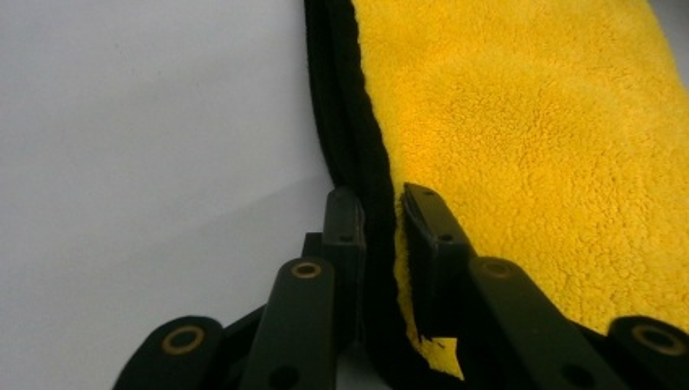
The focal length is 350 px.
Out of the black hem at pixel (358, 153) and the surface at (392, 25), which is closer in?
The black hem at pixel (358, 153).
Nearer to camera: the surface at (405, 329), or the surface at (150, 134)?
The surface at (405, 329).
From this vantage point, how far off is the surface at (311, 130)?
12.8 centimetres.
